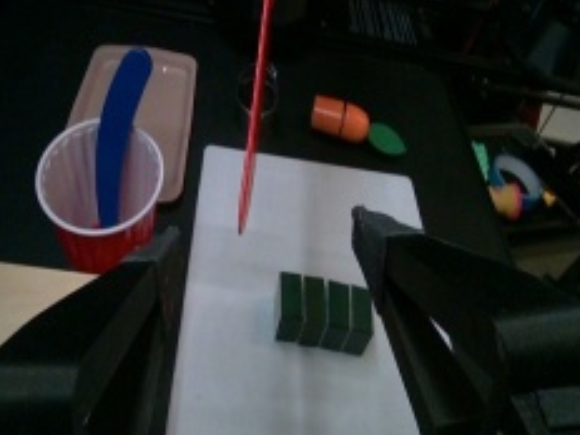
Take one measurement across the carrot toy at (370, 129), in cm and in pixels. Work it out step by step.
True span: about 15.4 cm
Edge pixels: (313, 109), (403, 141)
Apparent span = sqrt((403 - 313)^2 + (141 - 109)^2) = 96 px
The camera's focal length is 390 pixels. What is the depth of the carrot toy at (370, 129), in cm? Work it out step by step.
Distance = focal length * true span / apparent span = 390 * 15.4 / 96 = 62.6 cm
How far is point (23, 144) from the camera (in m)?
0.516
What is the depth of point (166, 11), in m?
0.728
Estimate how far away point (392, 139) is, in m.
0.609
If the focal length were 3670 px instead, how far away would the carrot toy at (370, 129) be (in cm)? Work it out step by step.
Distance = focal length * true span / apparent span = 3670 * 15.4 / 96 = 588.7 cm
